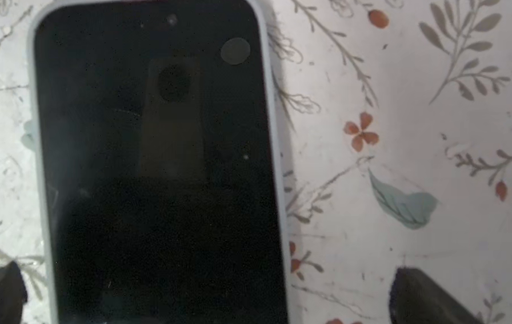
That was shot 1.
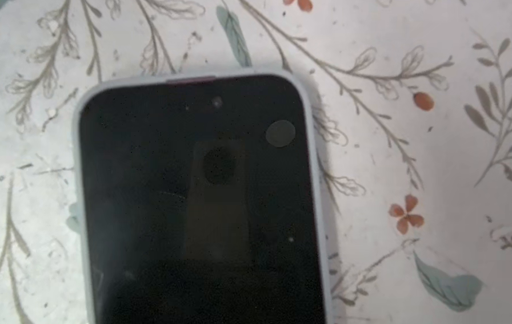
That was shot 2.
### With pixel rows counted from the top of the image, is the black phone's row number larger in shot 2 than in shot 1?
Yes

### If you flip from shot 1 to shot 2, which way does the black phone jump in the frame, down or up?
Down

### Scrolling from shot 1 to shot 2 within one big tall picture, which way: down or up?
Up

